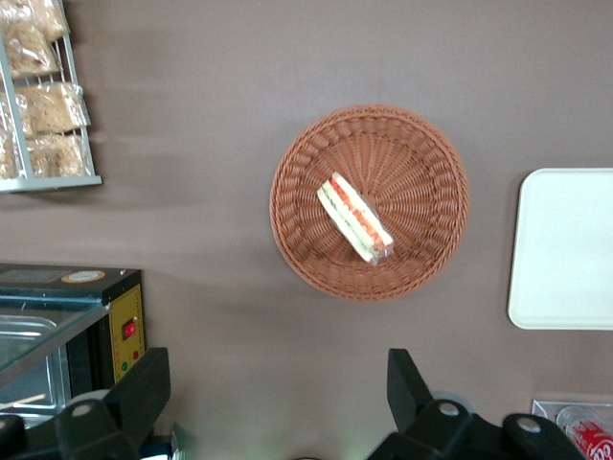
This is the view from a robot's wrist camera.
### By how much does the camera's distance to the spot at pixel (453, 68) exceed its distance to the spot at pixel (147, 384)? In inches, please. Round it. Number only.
17

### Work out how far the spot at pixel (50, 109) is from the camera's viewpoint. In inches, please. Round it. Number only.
22

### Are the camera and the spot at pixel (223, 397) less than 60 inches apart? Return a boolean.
True

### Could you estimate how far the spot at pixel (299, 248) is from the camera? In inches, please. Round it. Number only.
23

